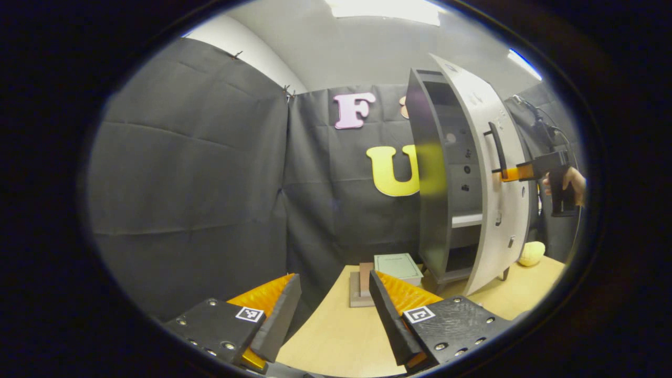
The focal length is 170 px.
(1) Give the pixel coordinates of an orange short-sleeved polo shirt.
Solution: The camera can't see the orange short-sleeved polo shirt from here.
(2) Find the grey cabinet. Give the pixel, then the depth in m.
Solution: column 431, row 178, 0.57 meters
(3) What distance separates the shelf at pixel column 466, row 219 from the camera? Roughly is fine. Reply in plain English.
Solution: It's 0.44 meters away.
